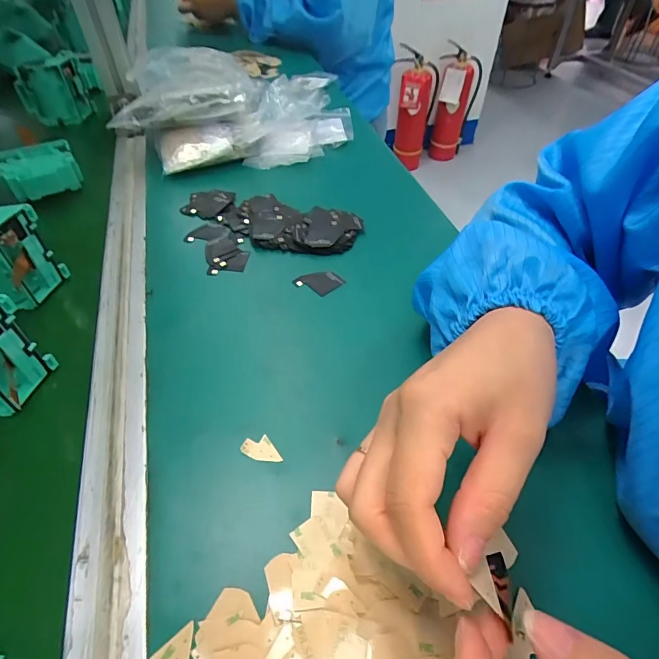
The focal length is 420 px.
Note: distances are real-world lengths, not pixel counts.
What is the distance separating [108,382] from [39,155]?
0.313 m

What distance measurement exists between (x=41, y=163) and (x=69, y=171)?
29 millimetres

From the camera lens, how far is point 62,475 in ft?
0.988

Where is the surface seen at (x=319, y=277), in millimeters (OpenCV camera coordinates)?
(-9, -46, 372)

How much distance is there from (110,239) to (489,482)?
1.301ft

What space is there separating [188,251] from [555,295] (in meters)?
0.312

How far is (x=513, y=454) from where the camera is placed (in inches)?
6.26

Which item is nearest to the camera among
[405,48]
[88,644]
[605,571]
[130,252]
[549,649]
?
[549,649]

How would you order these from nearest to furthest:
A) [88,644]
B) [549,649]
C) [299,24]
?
[549,649], [88,644], [299,24]

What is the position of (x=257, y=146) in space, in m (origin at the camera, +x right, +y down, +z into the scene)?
(-0.086, -0.219, 0.503)

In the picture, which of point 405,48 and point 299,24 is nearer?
point 299,24

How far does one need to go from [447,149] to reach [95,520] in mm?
2121

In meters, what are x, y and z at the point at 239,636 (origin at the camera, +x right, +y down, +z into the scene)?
(-0.043, 0.145, 0.199)

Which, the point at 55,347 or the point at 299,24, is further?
the point at 299,24

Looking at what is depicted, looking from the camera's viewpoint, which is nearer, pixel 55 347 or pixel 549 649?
pixel 549 649

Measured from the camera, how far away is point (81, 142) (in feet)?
1.990

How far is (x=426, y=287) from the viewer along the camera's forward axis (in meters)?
0.286

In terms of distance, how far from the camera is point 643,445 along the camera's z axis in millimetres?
202

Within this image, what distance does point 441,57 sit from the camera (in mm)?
1749

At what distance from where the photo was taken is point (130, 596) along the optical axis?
0.212 m

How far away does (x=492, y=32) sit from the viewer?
190.0 cm

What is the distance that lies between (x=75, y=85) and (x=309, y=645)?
0.700 m

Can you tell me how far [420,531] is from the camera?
0.477ft
